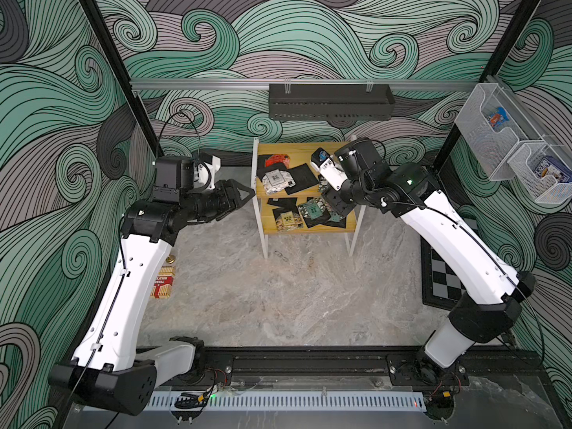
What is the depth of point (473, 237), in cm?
43.8
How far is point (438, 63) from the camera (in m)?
0.938
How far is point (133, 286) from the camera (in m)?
0.409
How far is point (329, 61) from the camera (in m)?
0.938
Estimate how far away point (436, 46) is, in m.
0.900
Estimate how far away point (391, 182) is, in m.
0.448
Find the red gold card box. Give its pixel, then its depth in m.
(163, 280), 0.890 m
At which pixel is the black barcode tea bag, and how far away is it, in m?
(286, 206), 0.901 m
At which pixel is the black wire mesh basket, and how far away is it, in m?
(291, 101), 0.971 m
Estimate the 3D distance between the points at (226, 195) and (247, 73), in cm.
56.0
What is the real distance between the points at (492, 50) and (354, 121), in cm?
47.7
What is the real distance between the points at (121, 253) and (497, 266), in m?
0.561
